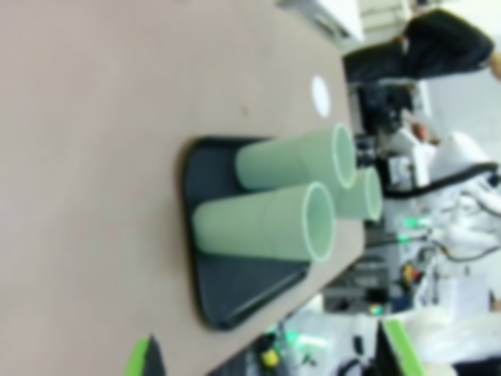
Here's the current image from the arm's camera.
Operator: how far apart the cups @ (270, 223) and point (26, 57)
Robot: Just about 30.6 cm.
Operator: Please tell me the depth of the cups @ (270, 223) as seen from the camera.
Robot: Roughly 42.5 cm.
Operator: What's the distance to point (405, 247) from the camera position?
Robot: Roughly 245.6 cm from the viewpoint.
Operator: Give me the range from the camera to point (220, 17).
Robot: 69.1 cm or so.
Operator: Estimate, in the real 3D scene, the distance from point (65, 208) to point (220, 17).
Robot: Best guess: 48.6 cm.
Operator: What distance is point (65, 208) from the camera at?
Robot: Estimated at 36.6 cm.
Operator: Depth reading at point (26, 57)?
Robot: About 33.6 cm.
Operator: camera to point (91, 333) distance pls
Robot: Roughly 37.2 cm.
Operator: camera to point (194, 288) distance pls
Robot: About 54.8 cm from the camera.
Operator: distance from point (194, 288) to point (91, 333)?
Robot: Estimated: 19.6 cm.
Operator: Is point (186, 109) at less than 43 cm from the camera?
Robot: no
